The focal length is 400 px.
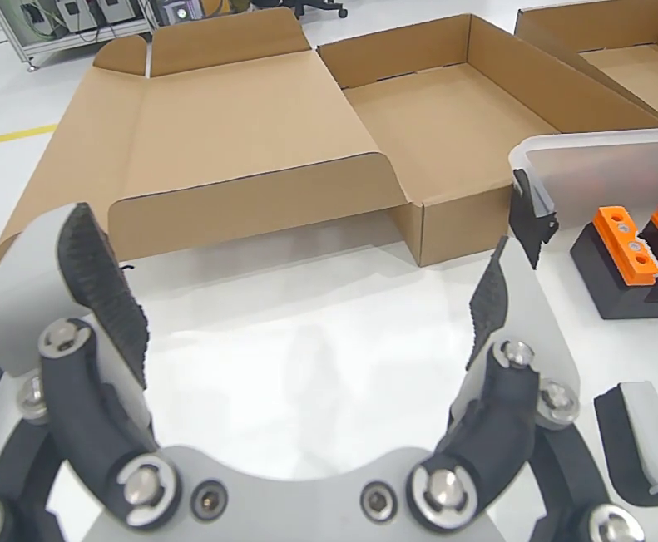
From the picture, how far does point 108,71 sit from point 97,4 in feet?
10.028

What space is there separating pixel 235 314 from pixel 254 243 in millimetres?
73

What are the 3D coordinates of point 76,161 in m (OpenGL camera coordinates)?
(-0.208, 0.088, -0.300)

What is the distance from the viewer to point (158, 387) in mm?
278

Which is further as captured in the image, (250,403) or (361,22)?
(361,22)

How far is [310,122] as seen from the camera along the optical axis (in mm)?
349

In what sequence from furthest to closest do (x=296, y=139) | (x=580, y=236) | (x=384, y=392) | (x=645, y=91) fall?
(x=645, y=91)
(x=296, y=139)
(x=580, y=236)
(x=384, y=392)

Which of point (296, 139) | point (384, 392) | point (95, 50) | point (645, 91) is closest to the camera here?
point (384, 392)

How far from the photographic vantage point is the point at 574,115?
15.09 inches

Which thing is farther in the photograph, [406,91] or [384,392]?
[406,91]

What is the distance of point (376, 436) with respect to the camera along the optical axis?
250 mm

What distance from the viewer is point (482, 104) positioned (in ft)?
1.501

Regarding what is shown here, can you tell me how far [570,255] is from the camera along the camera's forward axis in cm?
31.4

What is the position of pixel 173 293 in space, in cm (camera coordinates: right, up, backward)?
(-12.9, -1.9, -32.6)

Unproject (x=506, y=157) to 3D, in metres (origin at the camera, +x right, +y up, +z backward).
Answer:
(0.175, 0.112, -0.394)

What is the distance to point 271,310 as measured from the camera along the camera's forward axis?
310mm

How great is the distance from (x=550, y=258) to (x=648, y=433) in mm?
186

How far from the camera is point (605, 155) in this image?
0.252 meters

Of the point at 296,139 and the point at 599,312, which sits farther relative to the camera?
the point at 296,139

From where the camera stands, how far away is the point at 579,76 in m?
0.362

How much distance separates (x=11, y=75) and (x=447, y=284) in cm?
366.2

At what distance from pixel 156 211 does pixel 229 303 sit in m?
0.111

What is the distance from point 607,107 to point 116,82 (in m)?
0.493
